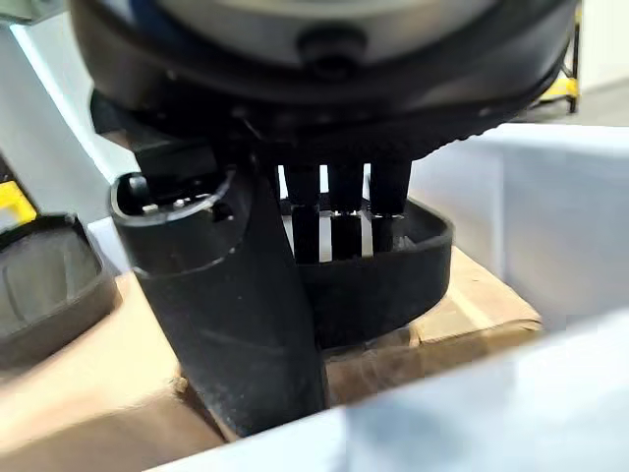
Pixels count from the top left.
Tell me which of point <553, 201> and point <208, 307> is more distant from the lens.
point <553, 201>
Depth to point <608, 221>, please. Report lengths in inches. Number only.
4.4
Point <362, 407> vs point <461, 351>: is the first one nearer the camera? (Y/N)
Y
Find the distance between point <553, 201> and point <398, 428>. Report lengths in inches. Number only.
5.2
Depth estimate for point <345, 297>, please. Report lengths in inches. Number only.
3.2
